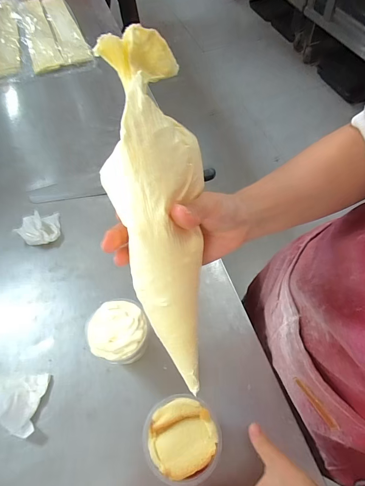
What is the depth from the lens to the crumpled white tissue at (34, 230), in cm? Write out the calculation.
Edge pixels: (13, 230), (60, 230)
Physical size across the view ~ 9.8 cm
Size in pixels = 60 - 13 = 47 px
Focal length ~ 300 px
Distance from the camera = focal length * physical size / size in pixels = 300 * 9.8 / 47 = 62.6 cm
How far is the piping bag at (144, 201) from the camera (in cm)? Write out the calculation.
Edge pixels: (123, 33), (196, 393)
Physical size across the view ~ 32.0 cm
Size in pixels = sqrt((196 - 123)**2 + (393 - 33)**2) = 367 px
Distance from the camera = focal length * physical size / size in pixels = 300 * 32.0 / 367 = 26.2 cm
